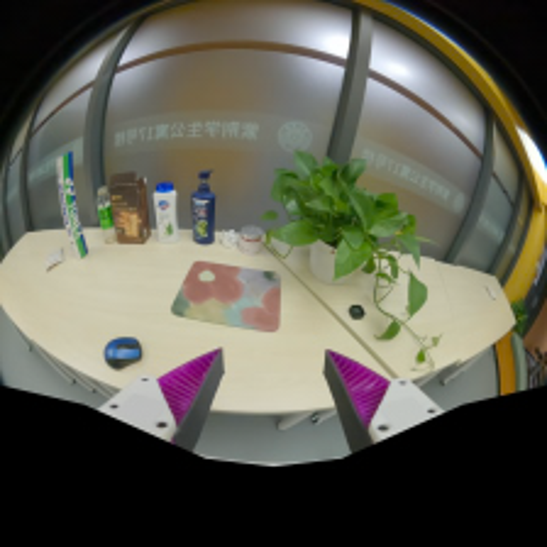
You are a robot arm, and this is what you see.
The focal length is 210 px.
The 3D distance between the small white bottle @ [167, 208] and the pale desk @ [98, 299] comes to 34.1 cm.
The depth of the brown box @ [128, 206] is 53.3 cm.
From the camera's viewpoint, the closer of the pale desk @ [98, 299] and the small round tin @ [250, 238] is the pale desk.
